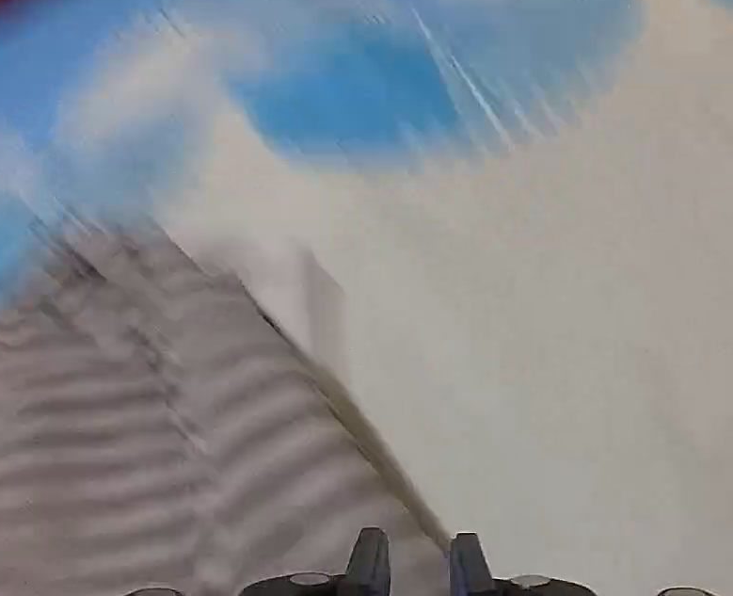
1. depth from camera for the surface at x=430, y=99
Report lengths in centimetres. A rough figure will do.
Maybe 39 centimetres.
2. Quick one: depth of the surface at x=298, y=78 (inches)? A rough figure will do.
18 inches or so.
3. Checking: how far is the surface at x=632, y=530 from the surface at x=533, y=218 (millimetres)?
It's about 150 millimetres.
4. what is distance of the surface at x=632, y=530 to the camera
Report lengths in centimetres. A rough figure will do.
Roughly 23 centimetres from the viewpoint.
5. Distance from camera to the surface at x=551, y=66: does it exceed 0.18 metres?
Yes.
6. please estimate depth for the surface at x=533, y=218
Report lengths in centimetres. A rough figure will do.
32 centimetres.
